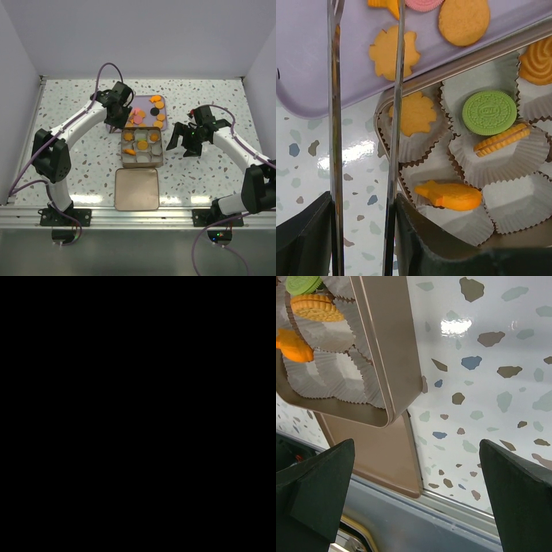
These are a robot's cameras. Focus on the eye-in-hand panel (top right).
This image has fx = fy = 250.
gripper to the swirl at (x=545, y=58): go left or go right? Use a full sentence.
From the hand's current position, the swirl at (x=545, y=58) is to the right.
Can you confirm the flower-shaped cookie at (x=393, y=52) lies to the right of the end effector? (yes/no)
yes
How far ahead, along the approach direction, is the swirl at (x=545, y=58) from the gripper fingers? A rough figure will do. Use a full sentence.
Projected onto the approach axis, the distance from the fingertips to the swirl at (x=545, y=58) comes to 0.12 metres.
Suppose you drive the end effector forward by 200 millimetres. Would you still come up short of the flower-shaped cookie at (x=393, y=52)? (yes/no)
no
